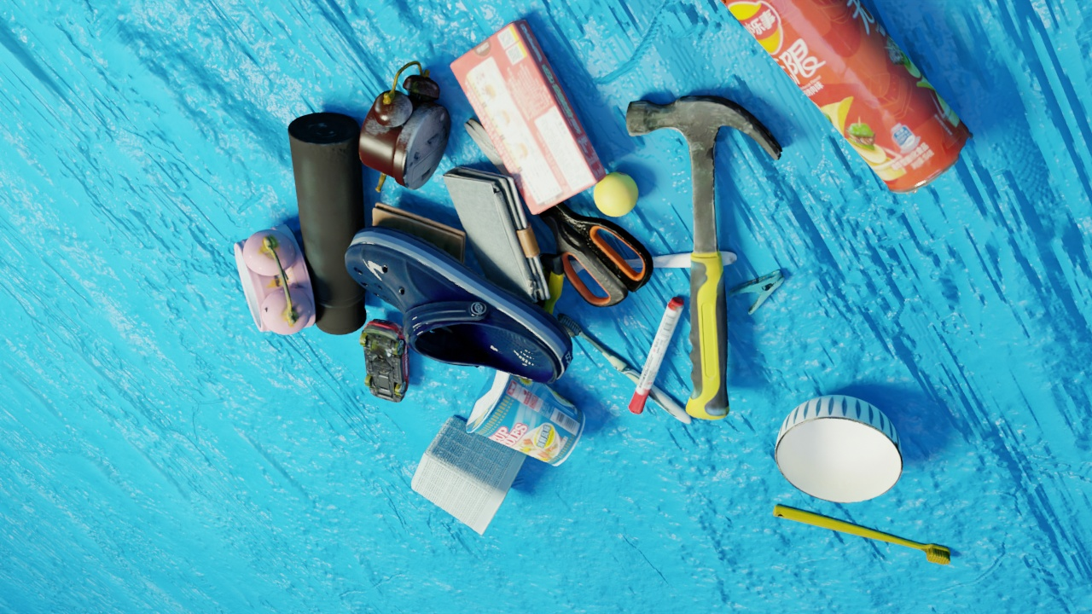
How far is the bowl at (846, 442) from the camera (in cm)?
77.7
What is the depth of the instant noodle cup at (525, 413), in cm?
88.4
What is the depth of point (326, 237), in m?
0.80
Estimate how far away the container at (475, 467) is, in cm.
97.6
